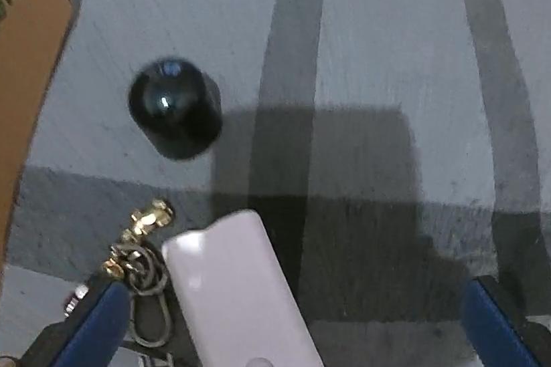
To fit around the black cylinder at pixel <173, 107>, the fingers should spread 4 cm.
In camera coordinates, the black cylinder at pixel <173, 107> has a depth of 17 cm.
